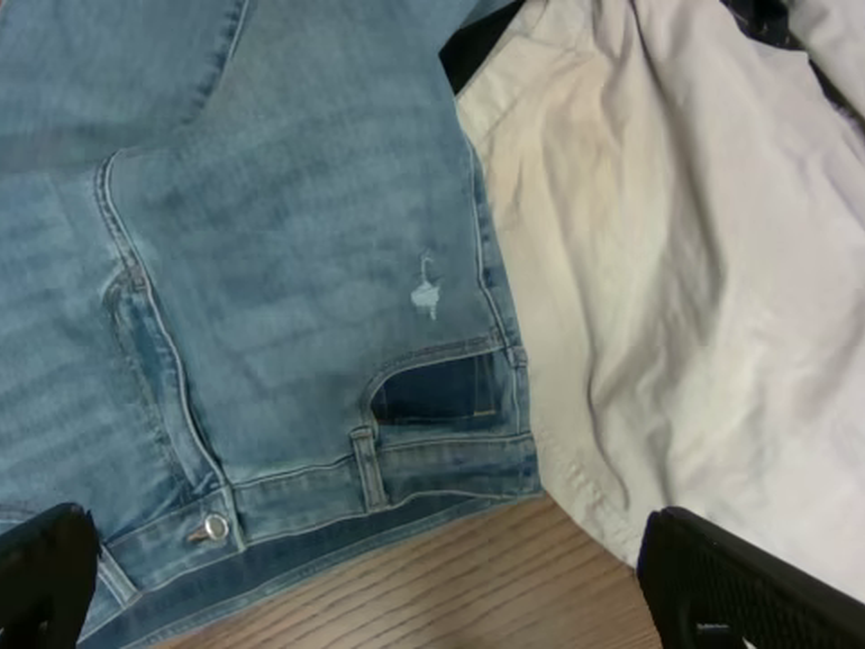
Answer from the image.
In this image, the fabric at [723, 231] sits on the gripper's right.
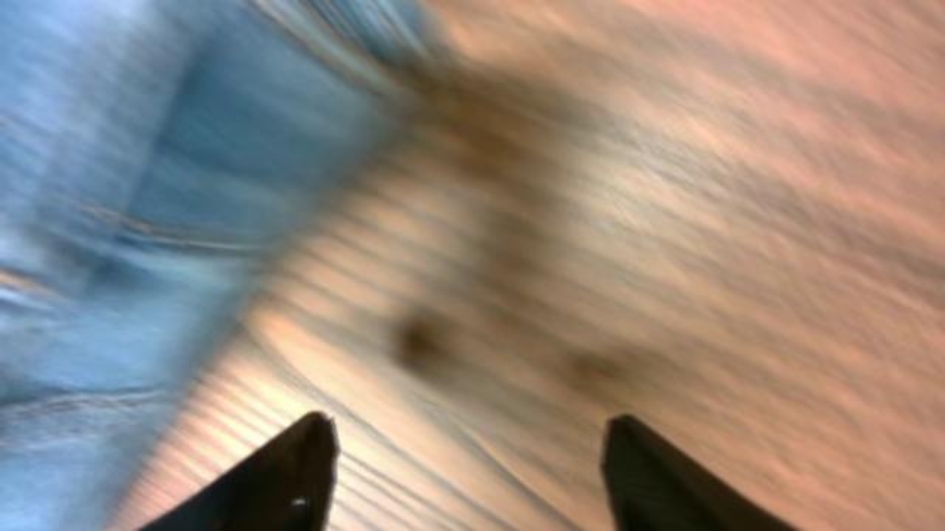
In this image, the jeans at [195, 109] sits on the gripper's left.
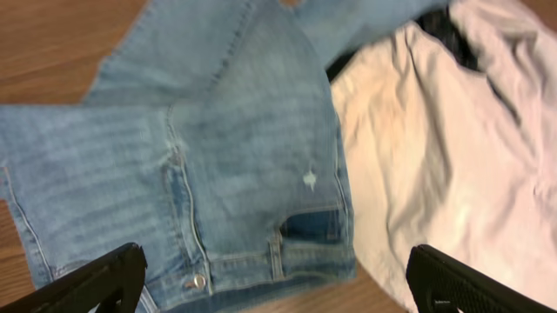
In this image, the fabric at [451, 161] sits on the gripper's right.
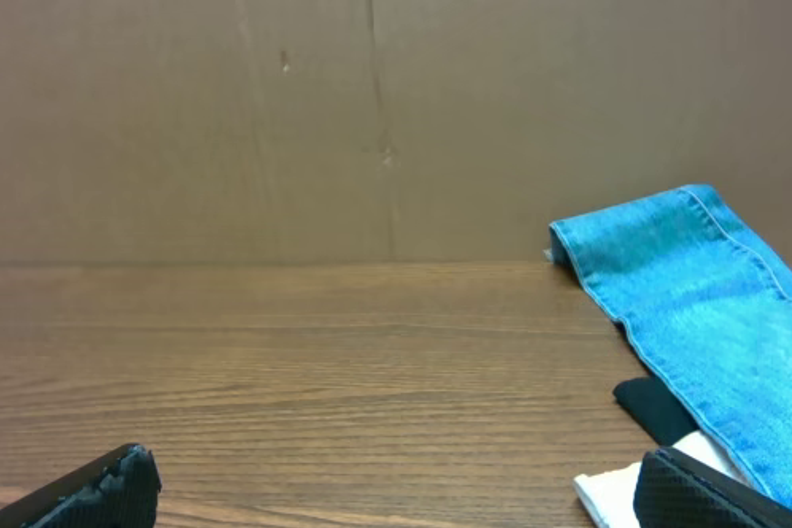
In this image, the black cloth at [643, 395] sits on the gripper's right.
